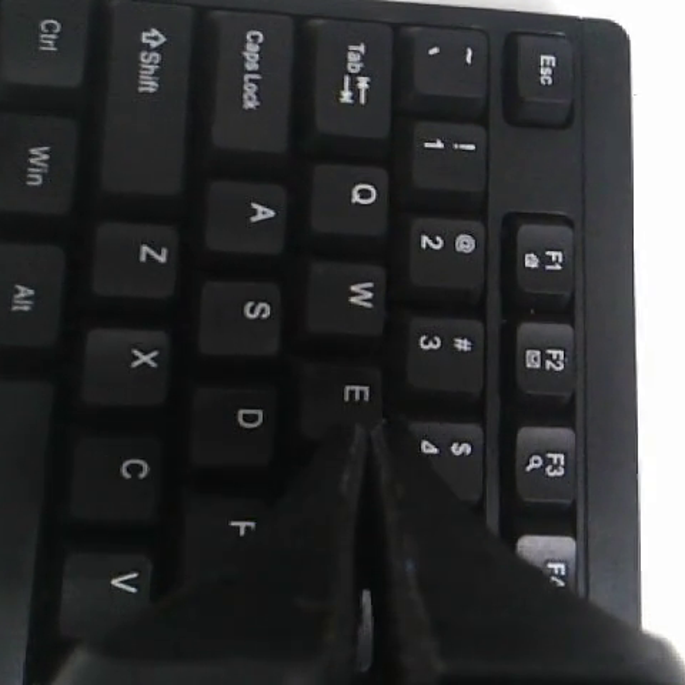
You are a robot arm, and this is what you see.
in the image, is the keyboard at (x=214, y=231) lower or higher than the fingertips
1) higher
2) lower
1)

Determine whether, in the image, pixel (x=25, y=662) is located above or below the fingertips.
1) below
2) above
1)

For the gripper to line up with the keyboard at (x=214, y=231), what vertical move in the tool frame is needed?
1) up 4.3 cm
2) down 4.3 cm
1)

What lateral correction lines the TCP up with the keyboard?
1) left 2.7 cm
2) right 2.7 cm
1)

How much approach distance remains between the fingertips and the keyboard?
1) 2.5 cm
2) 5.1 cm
1)

